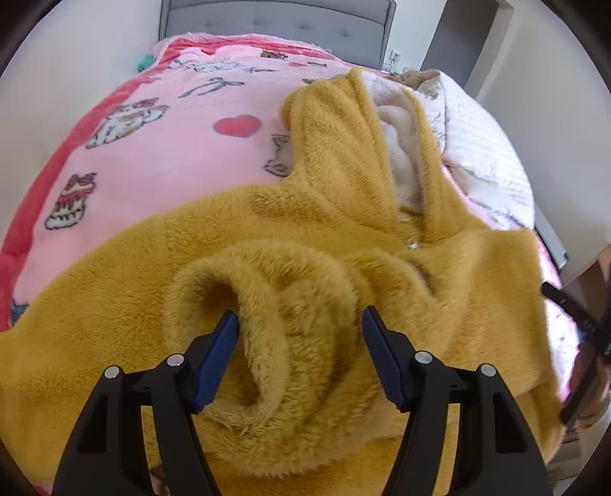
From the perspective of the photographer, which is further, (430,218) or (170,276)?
(430,218)

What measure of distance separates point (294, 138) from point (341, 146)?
0.206 ft

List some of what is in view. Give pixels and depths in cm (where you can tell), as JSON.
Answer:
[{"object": "grey headboard", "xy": [275, 23]}, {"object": "rolled sleeve cuff", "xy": [264, 305], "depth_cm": 11.2}, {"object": "mustard fleece hoodie", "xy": [114, 305], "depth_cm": 14.1}]

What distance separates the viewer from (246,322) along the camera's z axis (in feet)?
0.353

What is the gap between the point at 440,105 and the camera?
1.238ft

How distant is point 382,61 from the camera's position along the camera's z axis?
120.0 cm

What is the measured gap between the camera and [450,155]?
426mm

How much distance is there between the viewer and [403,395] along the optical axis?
6.0 centimetres

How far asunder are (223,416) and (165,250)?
131mm

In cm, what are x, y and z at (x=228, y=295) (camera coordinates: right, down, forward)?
(-4.2, 2.2, 12.9)

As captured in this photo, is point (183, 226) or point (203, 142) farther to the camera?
point (203, 142)

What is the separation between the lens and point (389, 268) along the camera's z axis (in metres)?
0.145

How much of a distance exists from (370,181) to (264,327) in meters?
0.193

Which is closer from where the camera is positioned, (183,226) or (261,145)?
(183,226)

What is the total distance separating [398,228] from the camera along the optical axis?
24.0cm

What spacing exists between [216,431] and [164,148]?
1.188 feet

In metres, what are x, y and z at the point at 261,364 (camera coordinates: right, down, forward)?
(-0.019, 0.050, 0.102)

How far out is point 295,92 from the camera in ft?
1.028
